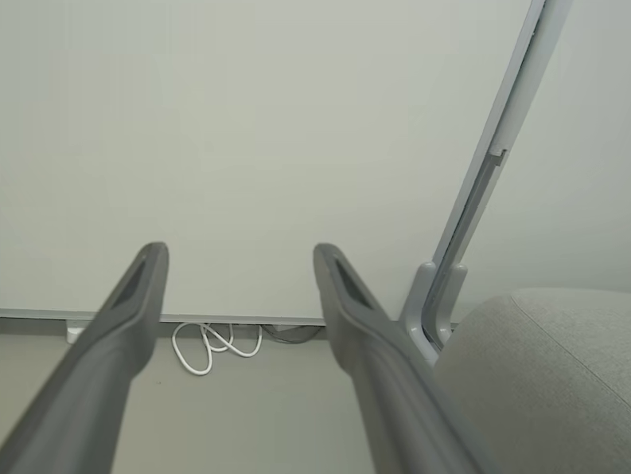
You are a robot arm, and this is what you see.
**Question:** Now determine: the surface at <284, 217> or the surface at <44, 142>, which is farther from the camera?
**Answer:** From the camera's viewpoint, the farther of the surface at <284, 217> and the surface at <44, 142> is the surface at <284, 217>.

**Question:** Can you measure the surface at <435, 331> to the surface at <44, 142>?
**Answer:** Straight-line distance, the surface at <435, 331> to the surface at <44, 142>: 902 mm.

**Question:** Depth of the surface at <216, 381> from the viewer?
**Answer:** The surface at <216, 381> is at a depth of 749 mm.

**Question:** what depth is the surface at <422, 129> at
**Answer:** The z-distance from the camera to the surface at <422, 129> is 743 mm.

